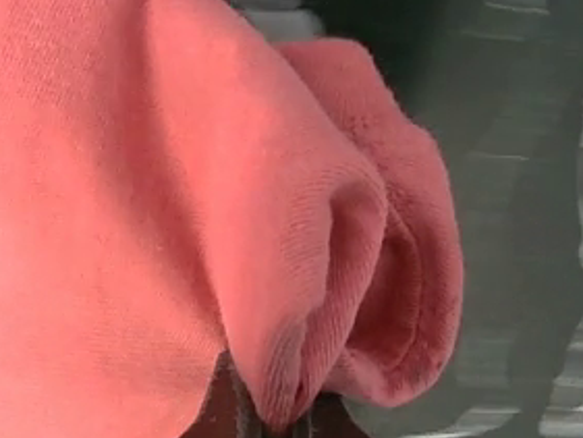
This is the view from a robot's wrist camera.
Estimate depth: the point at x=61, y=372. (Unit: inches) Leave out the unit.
5.7
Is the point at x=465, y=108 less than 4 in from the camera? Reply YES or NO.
NO
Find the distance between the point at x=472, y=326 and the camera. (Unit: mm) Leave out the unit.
196
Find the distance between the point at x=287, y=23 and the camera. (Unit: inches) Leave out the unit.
6.5
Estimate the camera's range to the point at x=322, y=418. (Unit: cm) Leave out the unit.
10.7
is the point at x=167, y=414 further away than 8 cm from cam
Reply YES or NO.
YES
